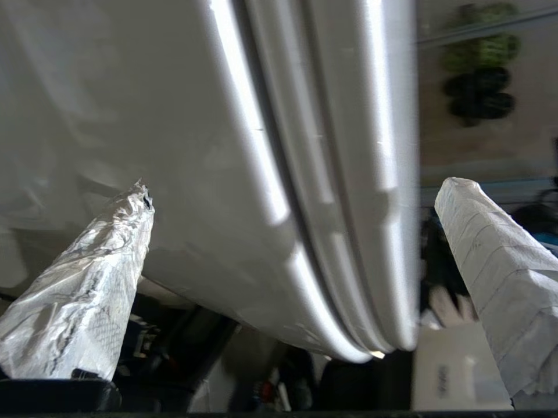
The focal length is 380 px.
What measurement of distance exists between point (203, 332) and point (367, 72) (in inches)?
14.78

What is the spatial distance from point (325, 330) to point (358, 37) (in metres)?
0.155

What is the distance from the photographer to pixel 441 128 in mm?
1394

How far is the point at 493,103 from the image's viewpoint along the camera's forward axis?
4.294ft

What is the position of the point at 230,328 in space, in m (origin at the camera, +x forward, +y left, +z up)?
(0.442, 0.057, -0.141)

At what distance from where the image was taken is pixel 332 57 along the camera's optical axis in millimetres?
121

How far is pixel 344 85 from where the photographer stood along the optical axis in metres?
0.126

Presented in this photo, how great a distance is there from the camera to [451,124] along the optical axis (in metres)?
1.378

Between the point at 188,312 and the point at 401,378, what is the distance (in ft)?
0.856

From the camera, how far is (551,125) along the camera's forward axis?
4.179ft

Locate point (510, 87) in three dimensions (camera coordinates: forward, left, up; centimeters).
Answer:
(127.7, -76.2, 39.9)

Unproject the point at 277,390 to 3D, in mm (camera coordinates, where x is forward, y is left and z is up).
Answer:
(543, 2, -263)

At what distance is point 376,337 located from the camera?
22.5cm

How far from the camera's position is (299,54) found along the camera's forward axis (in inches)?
4.73

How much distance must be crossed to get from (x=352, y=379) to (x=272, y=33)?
1.490ft

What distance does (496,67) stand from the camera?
1273mm
